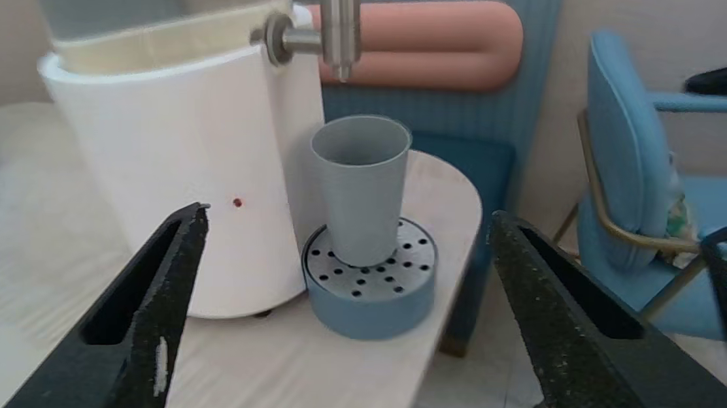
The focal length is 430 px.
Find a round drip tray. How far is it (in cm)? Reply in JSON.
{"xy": [371, 299], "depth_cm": 35.5}
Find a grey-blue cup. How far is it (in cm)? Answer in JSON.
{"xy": [362, 141], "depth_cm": 36.7}
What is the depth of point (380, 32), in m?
1.059
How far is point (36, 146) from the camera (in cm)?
84.0
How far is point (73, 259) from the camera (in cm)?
53.9
